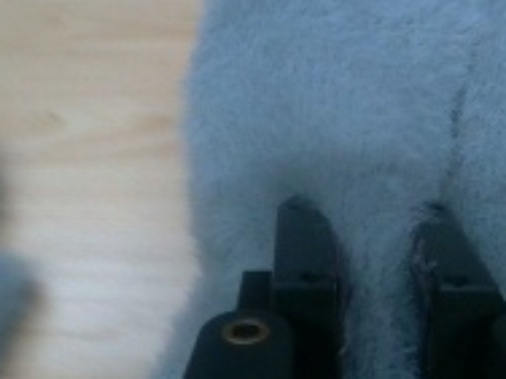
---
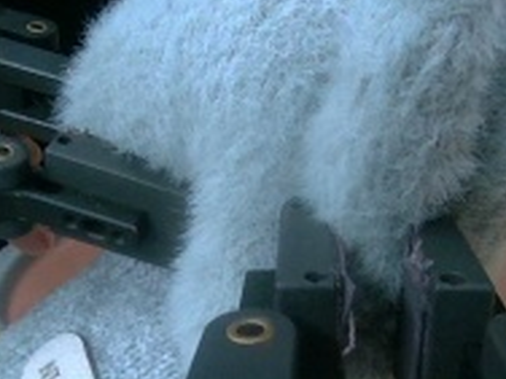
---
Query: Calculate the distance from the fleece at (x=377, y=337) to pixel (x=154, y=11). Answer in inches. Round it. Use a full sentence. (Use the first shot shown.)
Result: A straight line from the fleece at (x=377, y=337) to pixel (x=154, y=11) would be 10 inches long.
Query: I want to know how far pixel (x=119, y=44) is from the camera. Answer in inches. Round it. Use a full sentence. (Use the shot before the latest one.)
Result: Pixel (x=119, y=44) appears at a camera distance of 11 inches.
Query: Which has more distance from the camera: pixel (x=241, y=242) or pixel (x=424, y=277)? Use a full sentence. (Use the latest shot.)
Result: Of pixel (x=424, y=277) and pixel (x=241, y=242), the more remote from the camera is pixel (x=241, y=242).
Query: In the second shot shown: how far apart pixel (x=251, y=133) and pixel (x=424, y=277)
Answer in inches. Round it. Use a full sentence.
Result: The segment joining pixel (x=251, y=133) and pixel (x=424, y=277) has a length of 2 inches.
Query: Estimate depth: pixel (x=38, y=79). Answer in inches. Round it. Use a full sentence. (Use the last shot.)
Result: Pixel (x=38, y=79) appears at a camera distance of 6 inches.
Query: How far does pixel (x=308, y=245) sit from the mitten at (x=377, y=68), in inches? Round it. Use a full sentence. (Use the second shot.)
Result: The direct distance between the mitten at (x=377, y=68) and pixel (x=308, y=245) works out to 1 inch.
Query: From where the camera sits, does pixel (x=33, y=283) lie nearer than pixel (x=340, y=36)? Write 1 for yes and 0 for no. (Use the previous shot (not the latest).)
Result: 0
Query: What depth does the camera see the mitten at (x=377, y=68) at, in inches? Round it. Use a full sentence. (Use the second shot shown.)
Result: Looking through the camera, the mitten at (x=377, y=68) is about 3 inches away.
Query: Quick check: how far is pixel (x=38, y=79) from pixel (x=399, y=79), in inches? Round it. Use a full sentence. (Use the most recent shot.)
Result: distance from pixel (x=38, y=79) to pixel (x=399, y=79) is roughly 4 inches
